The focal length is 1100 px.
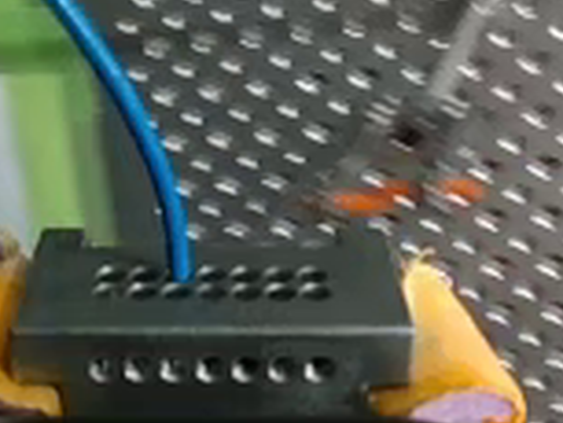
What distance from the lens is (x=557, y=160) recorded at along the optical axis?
0.407m

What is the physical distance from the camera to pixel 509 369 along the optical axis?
1.463 feet

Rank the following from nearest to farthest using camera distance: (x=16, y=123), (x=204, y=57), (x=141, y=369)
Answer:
(x=141, y=369)
(x=204, y=57)
(x=16, y=123)

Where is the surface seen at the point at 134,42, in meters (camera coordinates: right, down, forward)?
(-0.058, -0.067, 0.430)

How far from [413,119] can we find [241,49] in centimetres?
7.0

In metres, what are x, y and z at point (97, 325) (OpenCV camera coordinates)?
(-0.018, 0.011, 0.110)

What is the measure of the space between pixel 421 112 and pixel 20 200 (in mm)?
182

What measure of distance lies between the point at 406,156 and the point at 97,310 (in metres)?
0.315

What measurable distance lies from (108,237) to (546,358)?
0.184 metres

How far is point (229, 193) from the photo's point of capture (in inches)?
17.59

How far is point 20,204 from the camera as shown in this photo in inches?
18.86

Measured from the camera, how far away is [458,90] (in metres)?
0.404

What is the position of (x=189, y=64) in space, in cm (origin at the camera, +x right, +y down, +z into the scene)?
(-3.6, -5.8, 43.0)

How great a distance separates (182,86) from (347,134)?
0.068 m

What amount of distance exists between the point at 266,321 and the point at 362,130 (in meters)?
0.313

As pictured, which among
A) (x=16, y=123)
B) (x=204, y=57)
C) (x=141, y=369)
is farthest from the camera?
(x=16, y=123)

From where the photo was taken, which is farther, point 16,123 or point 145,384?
point 16,123

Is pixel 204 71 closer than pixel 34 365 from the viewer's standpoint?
No

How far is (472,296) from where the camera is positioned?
17.23 inches

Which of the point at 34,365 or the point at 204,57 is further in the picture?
the point at 204,57

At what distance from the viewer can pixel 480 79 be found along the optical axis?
1.310ft

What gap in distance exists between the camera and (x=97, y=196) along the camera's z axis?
0.465 metres

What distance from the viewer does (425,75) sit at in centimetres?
40.6
